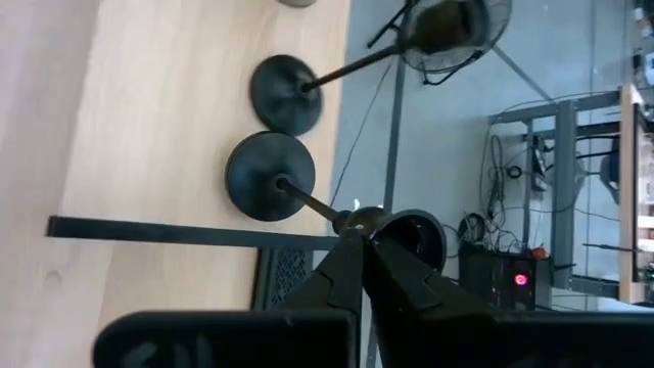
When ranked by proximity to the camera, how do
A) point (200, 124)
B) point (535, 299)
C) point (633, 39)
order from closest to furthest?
point (200, 124)
point (535, 299)
point (633, 39)

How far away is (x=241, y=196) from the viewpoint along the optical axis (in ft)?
0.791

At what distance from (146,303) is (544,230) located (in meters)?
2.579

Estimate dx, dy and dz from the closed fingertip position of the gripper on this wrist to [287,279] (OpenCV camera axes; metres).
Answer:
(-0.066, 0.106, 0.336)

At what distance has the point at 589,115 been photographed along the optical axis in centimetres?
231.3

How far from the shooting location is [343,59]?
327 mm

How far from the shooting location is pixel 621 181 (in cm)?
183.5

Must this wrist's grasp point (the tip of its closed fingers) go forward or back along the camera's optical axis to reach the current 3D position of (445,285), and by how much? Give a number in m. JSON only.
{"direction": "back", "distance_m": 0.042}

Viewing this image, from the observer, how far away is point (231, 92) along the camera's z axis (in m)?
0.257

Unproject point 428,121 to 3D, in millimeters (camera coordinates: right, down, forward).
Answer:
(617, -408, 2033)

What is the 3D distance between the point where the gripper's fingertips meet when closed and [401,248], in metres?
0.023

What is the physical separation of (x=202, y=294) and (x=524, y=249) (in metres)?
2.307

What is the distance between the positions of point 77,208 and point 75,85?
18.5 cm

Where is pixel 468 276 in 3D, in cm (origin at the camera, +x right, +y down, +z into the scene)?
(92.9, 59.2, 218.3)

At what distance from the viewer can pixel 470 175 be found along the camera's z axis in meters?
2.318

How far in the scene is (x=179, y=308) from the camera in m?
0.372

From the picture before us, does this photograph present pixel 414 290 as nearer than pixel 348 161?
Yes

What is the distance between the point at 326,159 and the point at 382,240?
0.223 metres

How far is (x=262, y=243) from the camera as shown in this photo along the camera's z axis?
23.7 centimetres

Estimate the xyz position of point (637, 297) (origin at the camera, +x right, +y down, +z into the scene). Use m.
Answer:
(1.657, 0.594, 1.760)

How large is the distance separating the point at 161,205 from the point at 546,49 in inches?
156.12

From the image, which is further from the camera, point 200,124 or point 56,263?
point 56,263

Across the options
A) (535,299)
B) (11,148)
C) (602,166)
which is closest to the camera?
(11,148)

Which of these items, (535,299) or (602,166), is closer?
(535,299)

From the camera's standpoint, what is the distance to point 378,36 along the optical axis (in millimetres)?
1738

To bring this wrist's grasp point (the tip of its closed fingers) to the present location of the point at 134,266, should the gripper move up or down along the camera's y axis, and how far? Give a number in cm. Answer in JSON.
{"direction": "down", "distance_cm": 6.4}

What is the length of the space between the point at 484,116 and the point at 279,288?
2460 mm
